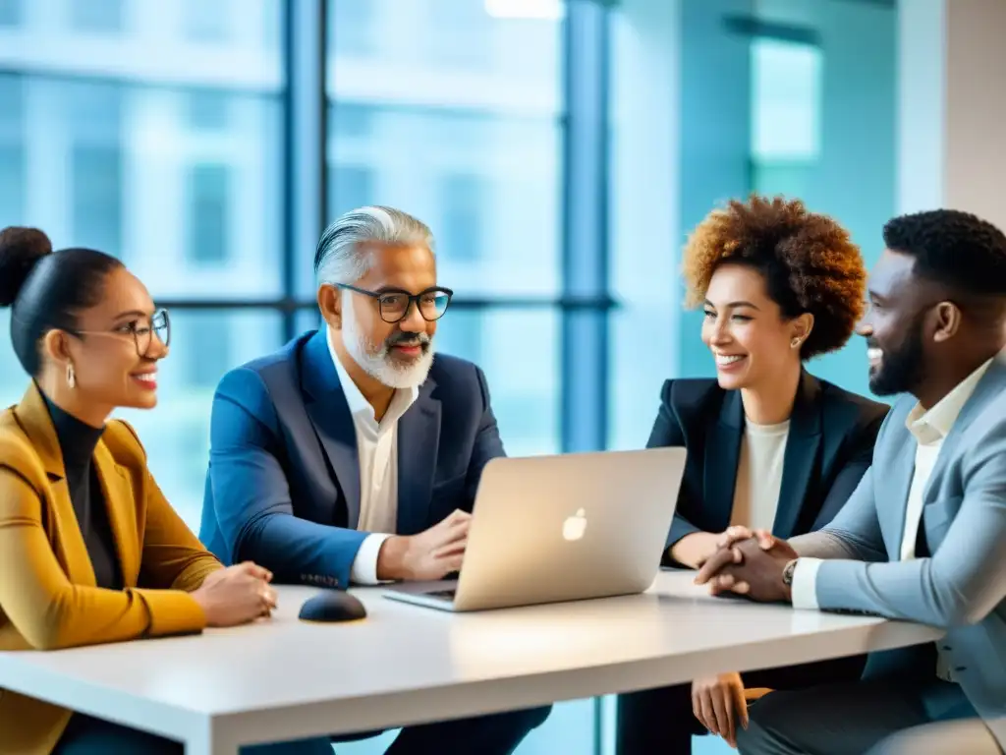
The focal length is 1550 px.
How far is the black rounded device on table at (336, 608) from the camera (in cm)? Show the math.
Edges: (299, 612), (366, 612)
Actual size ≈ 10.4 cm
Apparent size = 366 − 299 = 67 px
Depth = focal length × actual size ÷ apparent size = 1550 × 10.4 ÷ 67 = 240.6 cm
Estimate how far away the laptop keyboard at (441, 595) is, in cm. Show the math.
Edges: (427, 594), (455, 591)
Actual size ≈ 4.7 cm
Apparent size = √((455 − 427)² + (594 − 591)²) = 28 px
Depth = focal length × actual size ÷ apparent size = 1550 × 4.7 ÷ 28 = 260.2 cm
